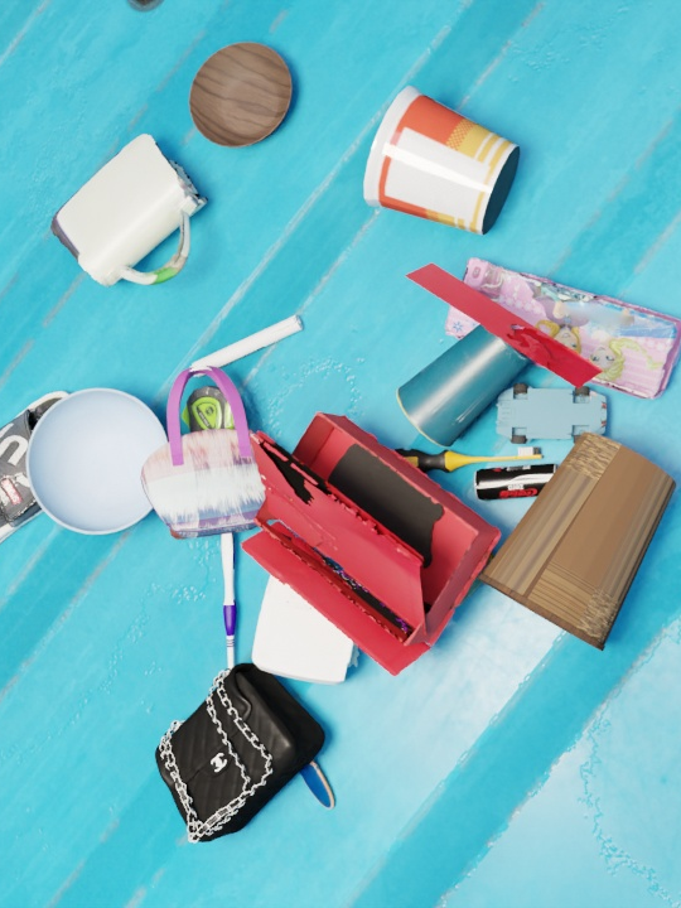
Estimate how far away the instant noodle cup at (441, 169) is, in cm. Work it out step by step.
Endpoints: (374, 137), (507, 196)
True size ≈ 14.5 cm
Apparent size = √((507 − 374)² + (196 − 137)²) = 145 px
Focal length ≈ 1160 px
Depth = focal length × true size / apparent size = 1160 × 14.5 / 145 = 116.0 cm
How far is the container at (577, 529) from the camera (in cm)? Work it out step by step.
Endpoints: (635, 451), (539, 616)
True size ≈ 17.6 cm
Apparent size = √((635 − 539)² + (616 − 451)²) = 191 px
Depth = focal length × true size / apparent size = 1160 × 17.6 / 191 = 106.9 cm
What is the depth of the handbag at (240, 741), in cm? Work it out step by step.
Endpoints: (188, 838), (318, 720)
True size ≈ 17.1 cm
Apparent size = √((318 − 188)² + (838 − 720)²) = 176 px
Depth = focal length × true size / apparent size = 1160 × 17.1 / 176 = 112.7 cm
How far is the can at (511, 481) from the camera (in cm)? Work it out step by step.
Endpoints: (474, 480), (554, 473)
True size ≈ 7.8 cm
Apparent size = √((554 − 474)² + (480 − 473)²) = 80 px
Depth = focal length × true size / apparent size = 1160 × 7.8 / 80 = 113.1 cm
